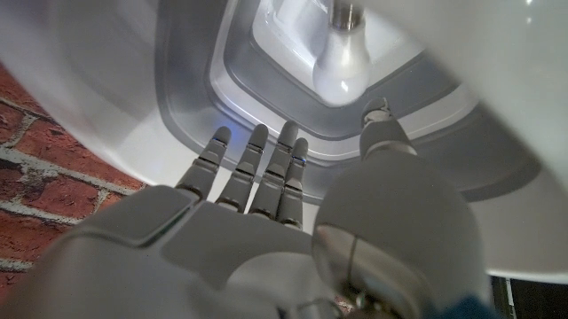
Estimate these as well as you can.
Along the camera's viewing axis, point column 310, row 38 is 0.225 meters out.
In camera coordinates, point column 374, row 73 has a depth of 0.224 meters.
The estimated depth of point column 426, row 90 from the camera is 0.176 meters.
